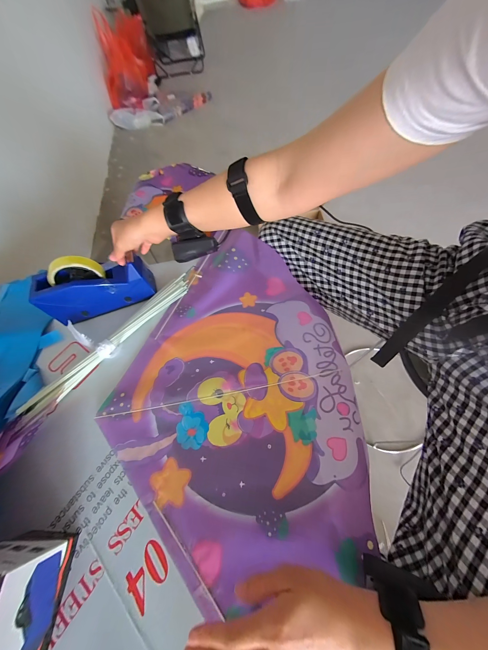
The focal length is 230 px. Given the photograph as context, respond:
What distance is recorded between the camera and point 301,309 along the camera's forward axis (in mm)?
447

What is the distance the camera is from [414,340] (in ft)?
1.203

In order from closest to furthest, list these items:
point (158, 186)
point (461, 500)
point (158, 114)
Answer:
point (461, 500) → point (158, 186) → point (158, 114)

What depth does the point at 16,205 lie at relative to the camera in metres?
1.588

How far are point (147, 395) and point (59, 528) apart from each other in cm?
20.6

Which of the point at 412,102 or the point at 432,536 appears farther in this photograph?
the point at 432,536

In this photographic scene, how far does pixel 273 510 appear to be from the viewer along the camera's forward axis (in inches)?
12.40

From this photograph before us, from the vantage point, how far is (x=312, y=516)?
0.308m

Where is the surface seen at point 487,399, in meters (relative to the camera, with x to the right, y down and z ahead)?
(0.326, 0.100, 0.303)

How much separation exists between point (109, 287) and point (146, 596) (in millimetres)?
468

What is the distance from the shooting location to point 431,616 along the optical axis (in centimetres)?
21.2

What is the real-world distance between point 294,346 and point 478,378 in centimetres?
25.8

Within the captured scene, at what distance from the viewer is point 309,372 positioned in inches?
15.80

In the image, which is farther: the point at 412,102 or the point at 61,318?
the point at 61,318

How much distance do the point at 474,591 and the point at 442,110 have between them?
17.34 inches

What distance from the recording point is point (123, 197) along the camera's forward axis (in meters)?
1.569

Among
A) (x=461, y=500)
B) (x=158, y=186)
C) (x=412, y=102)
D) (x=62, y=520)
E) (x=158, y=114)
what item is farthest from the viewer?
(x=158, y=114)

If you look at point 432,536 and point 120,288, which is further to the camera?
point 120,288

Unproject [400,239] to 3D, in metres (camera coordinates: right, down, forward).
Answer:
(0.286, -0.156, 0.413)

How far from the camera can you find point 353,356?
848 mm

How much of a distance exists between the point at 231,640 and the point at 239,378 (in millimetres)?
277

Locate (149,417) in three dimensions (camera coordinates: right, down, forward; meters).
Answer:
(-0.160, 0.156, 0.383)

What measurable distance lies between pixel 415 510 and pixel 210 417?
0.335 meters
